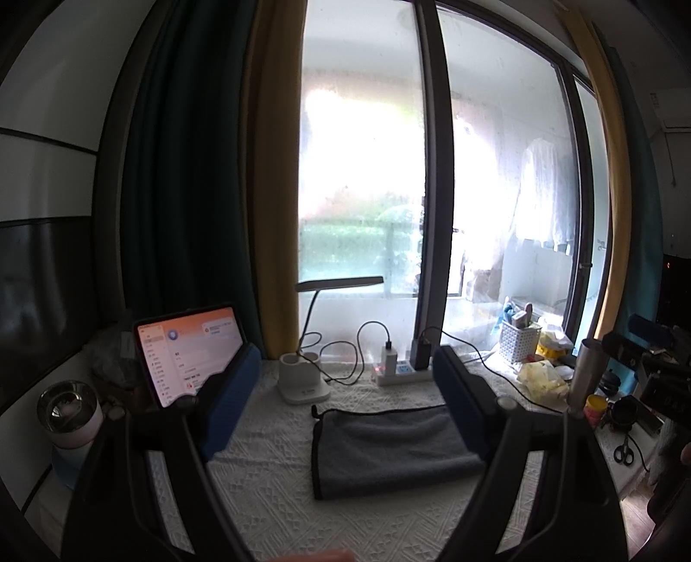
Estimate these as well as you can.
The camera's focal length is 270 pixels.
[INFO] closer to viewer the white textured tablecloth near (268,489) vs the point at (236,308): The white textured tablecloth near (268,489).
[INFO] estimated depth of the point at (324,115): 64.5 centimetres.
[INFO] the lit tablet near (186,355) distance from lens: 44.0 centimetres.
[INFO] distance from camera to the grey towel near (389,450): 36.3 centimetres.
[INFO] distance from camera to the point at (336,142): 66.8 centimetres.
